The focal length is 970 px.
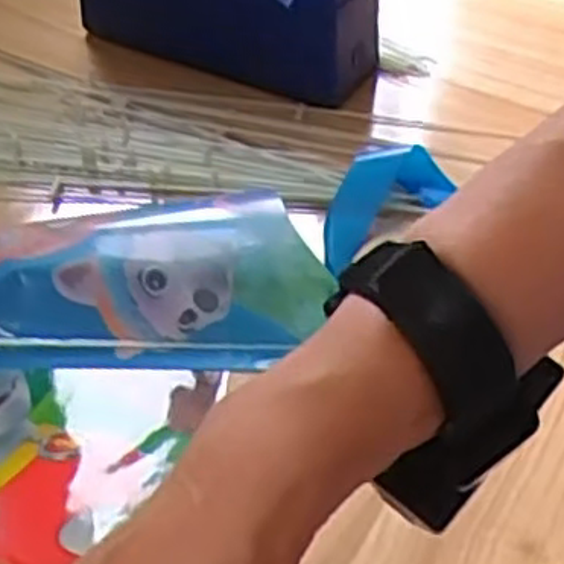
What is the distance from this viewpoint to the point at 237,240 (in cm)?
49.1

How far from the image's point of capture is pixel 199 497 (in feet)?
0.826

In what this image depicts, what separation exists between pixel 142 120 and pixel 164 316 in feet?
0.580

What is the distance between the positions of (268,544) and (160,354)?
237 mm

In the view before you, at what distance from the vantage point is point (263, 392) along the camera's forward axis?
257 mm

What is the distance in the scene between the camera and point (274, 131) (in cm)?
60.2

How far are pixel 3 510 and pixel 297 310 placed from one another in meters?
0.158

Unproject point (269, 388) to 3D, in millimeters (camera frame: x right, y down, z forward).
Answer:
(-3, 28, 257)

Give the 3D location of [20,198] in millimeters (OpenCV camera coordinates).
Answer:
(-148, -48, 560)

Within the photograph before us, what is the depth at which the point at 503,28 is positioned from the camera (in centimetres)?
69.9

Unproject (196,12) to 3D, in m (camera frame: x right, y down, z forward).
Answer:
(-0.055, -0.175, 0.635)

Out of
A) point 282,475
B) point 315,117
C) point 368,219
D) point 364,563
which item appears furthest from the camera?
point 315,117

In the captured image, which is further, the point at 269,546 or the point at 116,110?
the point at 116,110

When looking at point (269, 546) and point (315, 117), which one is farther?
point (315, 117)

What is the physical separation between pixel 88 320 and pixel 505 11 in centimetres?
42.0

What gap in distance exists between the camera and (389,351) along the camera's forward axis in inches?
9.86

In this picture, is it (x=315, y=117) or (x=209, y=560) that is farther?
(x=315, y=117)

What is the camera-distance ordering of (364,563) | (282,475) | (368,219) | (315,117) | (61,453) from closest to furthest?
(282,475)
(364,563)
(61,453)
(368,219)
(315,117)

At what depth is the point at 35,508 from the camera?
0.410 metres

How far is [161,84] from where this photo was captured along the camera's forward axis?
0.645 metres

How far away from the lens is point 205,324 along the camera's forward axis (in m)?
0.477

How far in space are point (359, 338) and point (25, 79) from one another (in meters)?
0.468

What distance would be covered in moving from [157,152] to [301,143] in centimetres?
8.7
